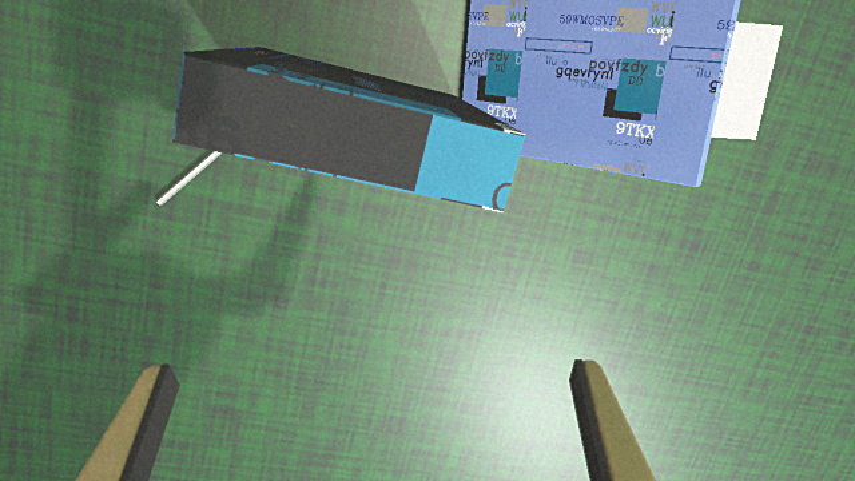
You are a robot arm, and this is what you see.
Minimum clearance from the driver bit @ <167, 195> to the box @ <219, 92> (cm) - 2.6 cm
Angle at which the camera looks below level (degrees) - 70°
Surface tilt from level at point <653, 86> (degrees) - 43°
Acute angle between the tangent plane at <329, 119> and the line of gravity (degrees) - 90°
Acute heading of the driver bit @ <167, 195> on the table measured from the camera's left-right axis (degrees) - 39°
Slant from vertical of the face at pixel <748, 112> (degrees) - 90°
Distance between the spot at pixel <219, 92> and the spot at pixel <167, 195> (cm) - 16.5 cm
